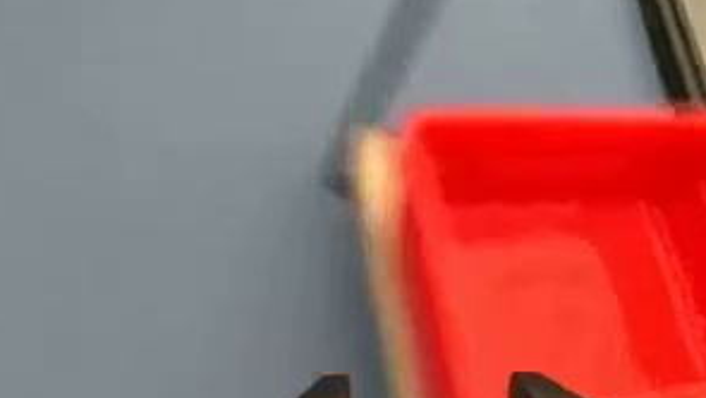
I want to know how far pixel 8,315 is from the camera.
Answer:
It's roughly 316 mm from the lens.
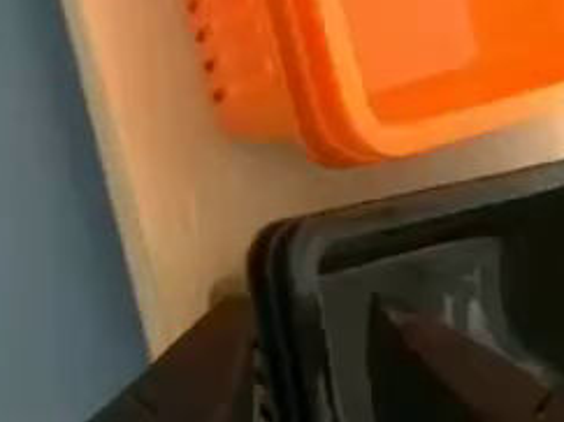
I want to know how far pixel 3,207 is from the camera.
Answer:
It's roughly 200 mm from the lens.
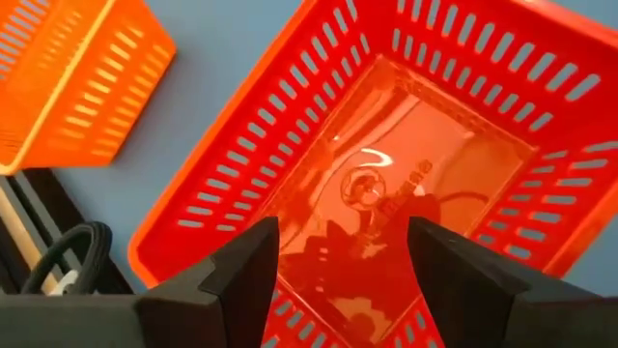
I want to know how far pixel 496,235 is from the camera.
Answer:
It's roughly 131 mm from the lens.
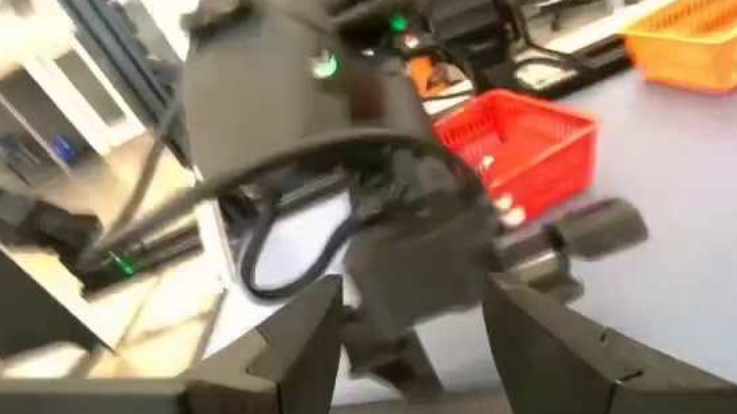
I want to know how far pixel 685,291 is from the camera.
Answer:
It's roughly 239 mm from the lens.
